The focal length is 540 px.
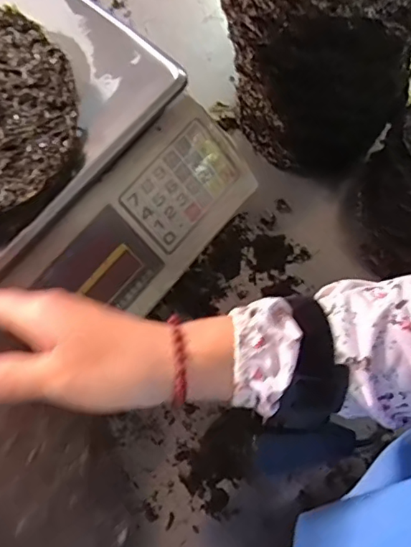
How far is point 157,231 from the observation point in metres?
0.501

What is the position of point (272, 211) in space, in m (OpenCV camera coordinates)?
(0.093, -0.088, 0.757)

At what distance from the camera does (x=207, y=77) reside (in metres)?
0.821

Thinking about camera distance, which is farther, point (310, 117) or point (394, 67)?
point (310, 117)

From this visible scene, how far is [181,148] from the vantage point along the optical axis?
499 mm

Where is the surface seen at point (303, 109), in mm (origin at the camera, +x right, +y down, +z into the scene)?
(121, -203, 658)

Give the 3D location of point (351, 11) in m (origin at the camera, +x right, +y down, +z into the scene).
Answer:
(0.132, -0.238, 0.479)

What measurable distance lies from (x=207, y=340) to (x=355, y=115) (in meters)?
0.472

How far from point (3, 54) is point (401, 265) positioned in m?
0.535

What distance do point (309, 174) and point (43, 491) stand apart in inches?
23.38

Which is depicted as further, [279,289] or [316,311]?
[279,289]

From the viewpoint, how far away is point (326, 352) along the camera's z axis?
30.5cm

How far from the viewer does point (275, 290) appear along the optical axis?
0.729m

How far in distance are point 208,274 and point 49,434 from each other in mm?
439

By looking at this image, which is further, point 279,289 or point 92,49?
point 279,289

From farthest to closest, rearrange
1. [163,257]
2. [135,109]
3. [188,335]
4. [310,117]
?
[310,117], [163,257], [135,109], [188,335]

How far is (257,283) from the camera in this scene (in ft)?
2.397

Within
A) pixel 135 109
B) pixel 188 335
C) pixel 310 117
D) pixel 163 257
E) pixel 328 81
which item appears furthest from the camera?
pixel 310 117

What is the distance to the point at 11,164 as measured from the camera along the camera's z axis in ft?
1.351

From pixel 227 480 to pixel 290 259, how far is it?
0.292 meters

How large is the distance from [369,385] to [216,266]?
0.443 m

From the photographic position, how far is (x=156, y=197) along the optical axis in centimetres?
49.3

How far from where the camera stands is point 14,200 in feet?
1.323
